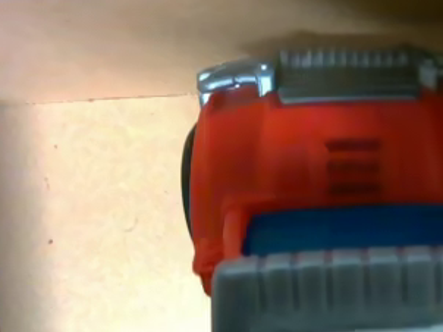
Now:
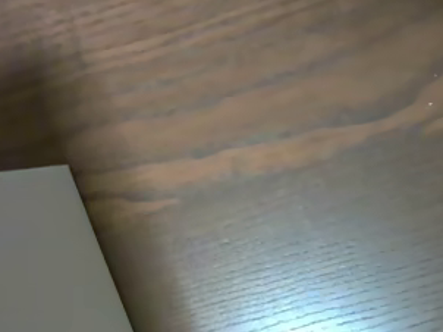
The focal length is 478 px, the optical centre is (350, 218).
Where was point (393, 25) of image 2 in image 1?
out of view
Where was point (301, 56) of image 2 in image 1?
out of view
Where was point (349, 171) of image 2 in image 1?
out of view
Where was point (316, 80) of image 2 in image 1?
out of view
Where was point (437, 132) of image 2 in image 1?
out of view
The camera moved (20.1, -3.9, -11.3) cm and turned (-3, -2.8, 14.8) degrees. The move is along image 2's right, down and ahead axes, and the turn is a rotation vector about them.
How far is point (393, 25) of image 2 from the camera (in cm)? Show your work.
Match in image 1: out of view, so can't triangulate
Depth ≈ 24.5 cm
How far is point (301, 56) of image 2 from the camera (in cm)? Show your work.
Match in image 1: out of view, so can't triangulate
Depth ≈ 25.0 cm
